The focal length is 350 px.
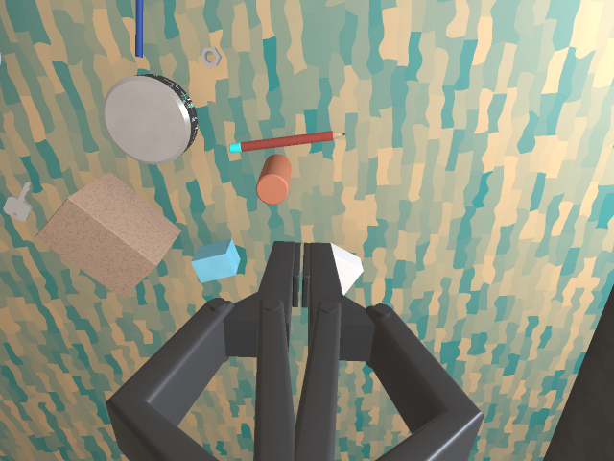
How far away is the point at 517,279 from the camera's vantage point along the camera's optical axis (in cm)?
47.2

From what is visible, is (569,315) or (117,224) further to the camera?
(569,315)

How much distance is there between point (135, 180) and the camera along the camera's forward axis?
0.408 m

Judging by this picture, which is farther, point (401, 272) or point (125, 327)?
point (125, 327)

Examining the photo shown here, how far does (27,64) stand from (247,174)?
0.788 feet

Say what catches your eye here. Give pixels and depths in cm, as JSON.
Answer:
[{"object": "nut", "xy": [205, 57], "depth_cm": 34.6}, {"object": "cylinder", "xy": [274, 180], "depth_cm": 33.0}, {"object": "box", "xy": [109, 233], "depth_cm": 34.8}, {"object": "key", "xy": [18, 205], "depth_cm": 41.8}, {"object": "block", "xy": [216, 260], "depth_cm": 41.5}, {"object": "can", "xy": [150, 118], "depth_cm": 34.3}]

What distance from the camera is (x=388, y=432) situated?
616 mm

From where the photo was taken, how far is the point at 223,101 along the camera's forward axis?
370 millimetres

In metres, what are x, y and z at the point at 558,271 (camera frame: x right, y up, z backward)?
(0.332, -0.054, -0.466)

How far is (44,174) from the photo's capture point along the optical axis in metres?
0.405

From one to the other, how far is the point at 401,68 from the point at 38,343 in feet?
2.007

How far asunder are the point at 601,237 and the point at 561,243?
0.047 metres

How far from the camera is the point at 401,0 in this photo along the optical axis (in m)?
0.330

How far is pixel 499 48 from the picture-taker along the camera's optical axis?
1.142 ft

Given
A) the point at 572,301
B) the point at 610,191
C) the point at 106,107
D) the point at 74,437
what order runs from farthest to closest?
the point at 74,437 > the point at 572,301 > the point at 610,191 > the point at 106,107

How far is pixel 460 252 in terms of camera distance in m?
0.453

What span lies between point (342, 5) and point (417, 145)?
0.158 m

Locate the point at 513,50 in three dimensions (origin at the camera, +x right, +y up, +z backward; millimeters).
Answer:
(204, 177, -349)
